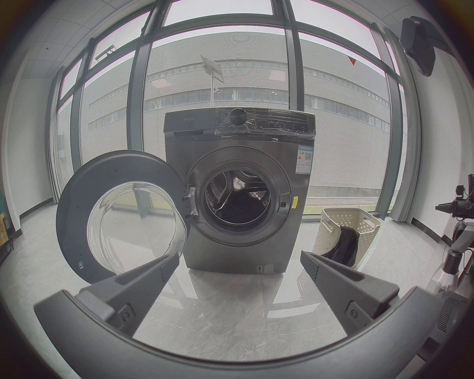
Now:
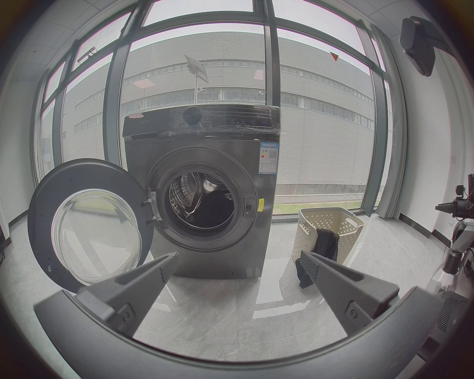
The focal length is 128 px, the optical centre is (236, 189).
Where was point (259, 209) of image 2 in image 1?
[293, 206]
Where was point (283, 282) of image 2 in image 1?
[305, 278]
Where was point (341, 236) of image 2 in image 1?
[360, 234]
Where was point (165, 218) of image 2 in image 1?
[201, 213]
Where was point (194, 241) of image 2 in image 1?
[228, 236]
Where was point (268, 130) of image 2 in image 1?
[305, 134]
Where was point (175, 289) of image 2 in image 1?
[202, 283]
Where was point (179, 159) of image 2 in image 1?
[222, 157]
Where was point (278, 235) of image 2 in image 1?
[298, 234]
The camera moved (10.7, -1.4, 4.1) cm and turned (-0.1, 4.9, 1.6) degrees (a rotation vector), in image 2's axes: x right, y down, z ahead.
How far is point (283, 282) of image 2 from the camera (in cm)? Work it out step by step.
In image 1: (305, 278)
Lens distortion: too large to triangulate
Estimated depth: about 60.5 cm
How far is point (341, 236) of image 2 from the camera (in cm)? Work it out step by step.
In image 1: (360, 234)
Lens distortion: too large to triangulate
Estimated depth: about 51.2 cm
